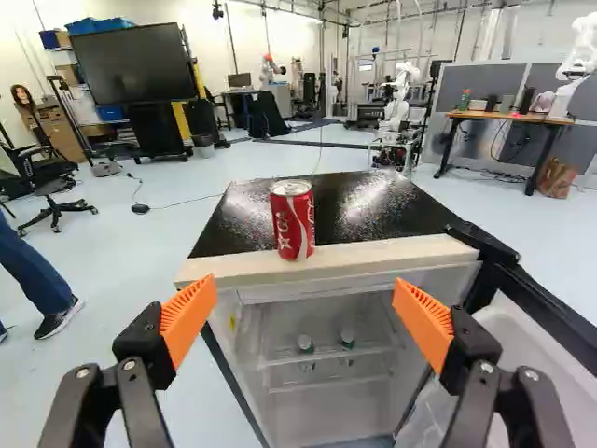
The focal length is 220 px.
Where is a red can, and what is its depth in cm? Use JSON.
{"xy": [291, 196], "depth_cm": 26.7}
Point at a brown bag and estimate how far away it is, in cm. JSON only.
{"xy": [556, 177], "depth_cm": 211.2}
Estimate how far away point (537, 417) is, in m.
0.081
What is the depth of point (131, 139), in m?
4.549
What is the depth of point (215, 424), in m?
0.775
